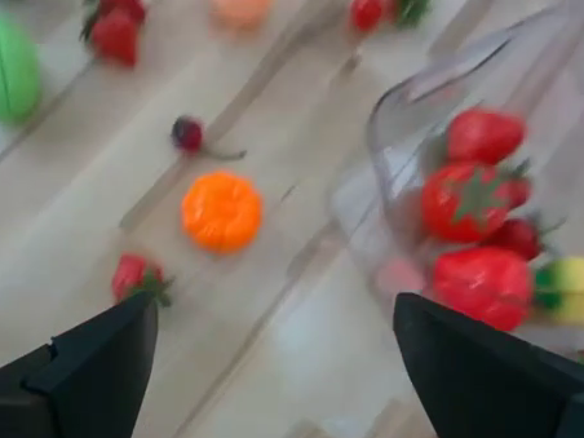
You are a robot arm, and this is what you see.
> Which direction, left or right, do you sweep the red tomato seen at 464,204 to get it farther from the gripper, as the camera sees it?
right
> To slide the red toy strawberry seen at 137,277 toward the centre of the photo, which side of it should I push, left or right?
left
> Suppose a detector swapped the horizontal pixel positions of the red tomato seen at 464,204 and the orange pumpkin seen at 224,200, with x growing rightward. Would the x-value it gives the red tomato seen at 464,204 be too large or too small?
too small
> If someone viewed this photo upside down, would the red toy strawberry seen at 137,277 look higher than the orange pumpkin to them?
yes
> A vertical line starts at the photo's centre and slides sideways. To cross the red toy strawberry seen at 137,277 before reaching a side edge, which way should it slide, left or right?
left
